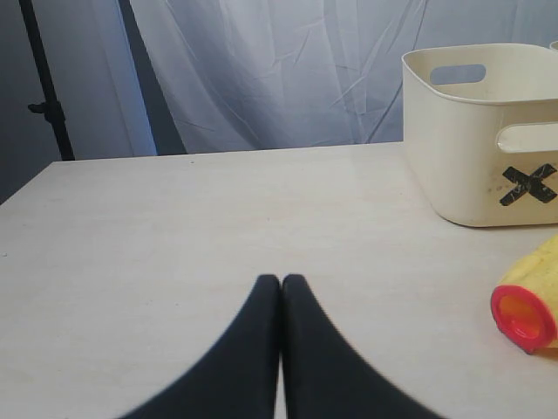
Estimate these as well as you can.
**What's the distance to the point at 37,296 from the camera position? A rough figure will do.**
roughly 43 cm

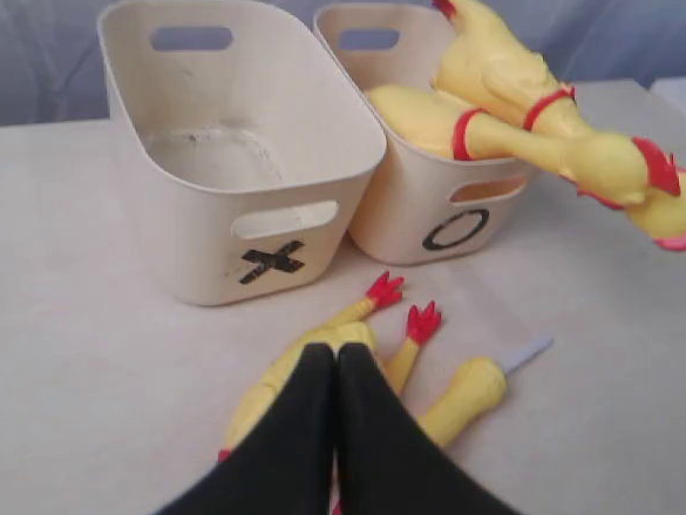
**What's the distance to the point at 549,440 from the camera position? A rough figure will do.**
roughly 47 cm

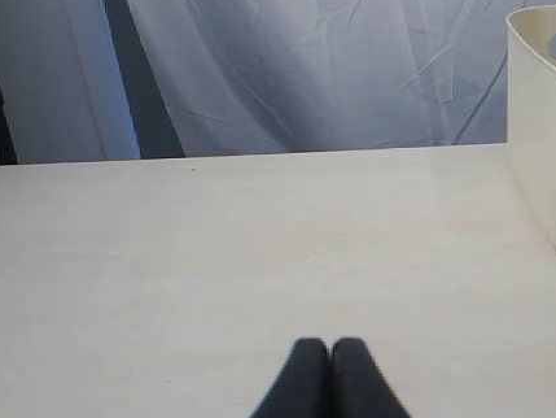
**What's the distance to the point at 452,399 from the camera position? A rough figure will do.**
roughly 36 cm

